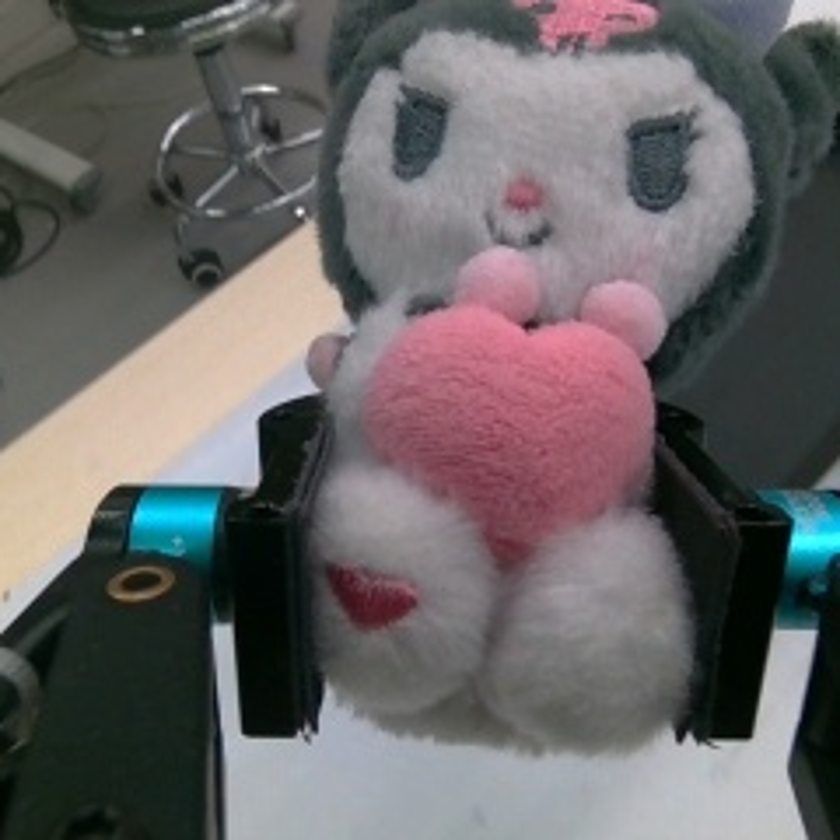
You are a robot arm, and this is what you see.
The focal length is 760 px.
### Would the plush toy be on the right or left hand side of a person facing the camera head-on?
left

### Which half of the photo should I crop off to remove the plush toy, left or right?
right

